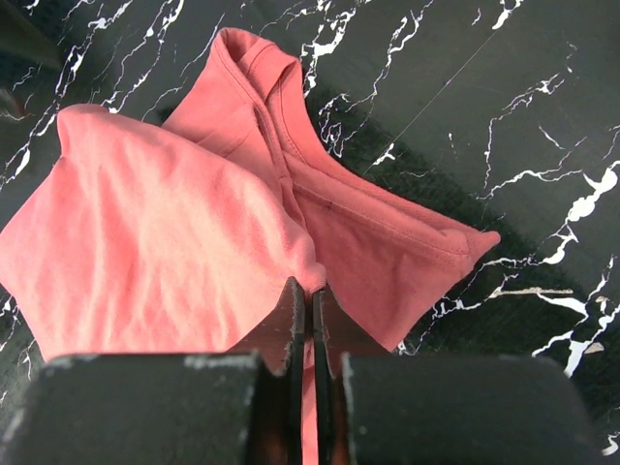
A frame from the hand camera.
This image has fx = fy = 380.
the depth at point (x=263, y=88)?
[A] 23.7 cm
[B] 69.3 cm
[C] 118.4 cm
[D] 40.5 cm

[A] 23.7 cm

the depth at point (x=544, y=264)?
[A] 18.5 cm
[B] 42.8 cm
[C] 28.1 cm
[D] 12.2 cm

[A] 18.5 cm

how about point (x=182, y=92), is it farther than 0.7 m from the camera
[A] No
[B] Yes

[A] No

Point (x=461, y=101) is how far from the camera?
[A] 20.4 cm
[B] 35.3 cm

[A] 20.4 cm

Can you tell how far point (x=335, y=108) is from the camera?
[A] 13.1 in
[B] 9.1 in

[B] 9.1 in

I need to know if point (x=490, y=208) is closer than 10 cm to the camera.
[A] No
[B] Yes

[A] No

